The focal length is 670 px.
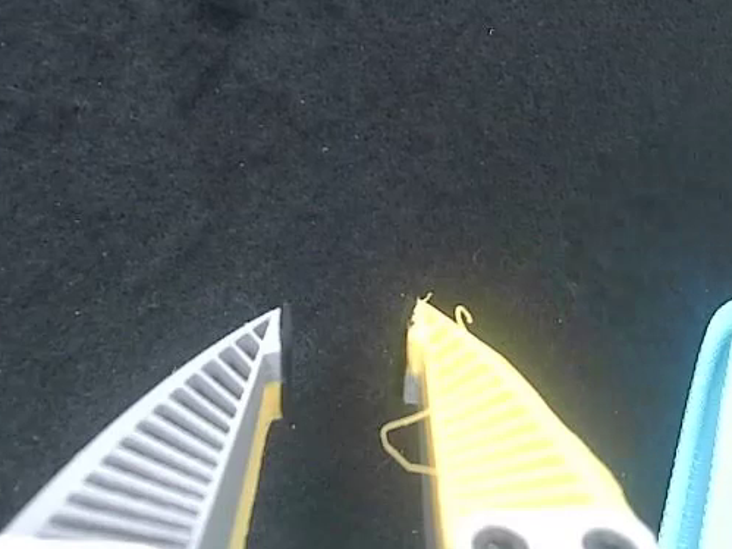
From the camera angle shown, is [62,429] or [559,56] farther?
[559,56]

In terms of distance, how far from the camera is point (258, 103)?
18.7 cm

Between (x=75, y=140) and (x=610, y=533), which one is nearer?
(x=610, y=533)

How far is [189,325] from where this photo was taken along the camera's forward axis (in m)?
0.170

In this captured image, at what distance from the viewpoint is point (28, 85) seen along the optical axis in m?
0.167

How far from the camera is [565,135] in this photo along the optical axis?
219 mm

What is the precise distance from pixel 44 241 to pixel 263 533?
0.088 meters

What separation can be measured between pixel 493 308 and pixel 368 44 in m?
0.089

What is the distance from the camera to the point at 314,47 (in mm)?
196

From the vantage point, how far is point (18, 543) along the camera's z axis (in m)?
0.076

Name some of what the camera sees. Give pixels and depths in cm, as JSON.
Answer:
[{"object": "table", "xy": [349, 71], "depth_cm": 19.9}]

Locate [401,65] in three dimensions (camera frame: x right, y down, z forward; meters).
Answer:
(0.011, -0.065, 0.205)

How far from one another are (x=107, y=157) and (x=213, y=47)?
0.044m

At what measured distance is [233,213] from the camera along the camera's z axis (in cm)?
17.9

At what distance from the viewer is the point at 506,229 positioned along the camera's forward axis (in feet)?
0.674

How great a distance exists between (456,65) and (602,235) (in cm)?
7.2

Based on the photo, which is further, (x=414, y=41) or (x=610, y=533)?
(x=414, y=41)

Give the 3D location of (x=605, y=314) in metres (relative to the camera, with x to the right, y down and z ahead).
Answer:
(0.075, 0.012, 0.210)
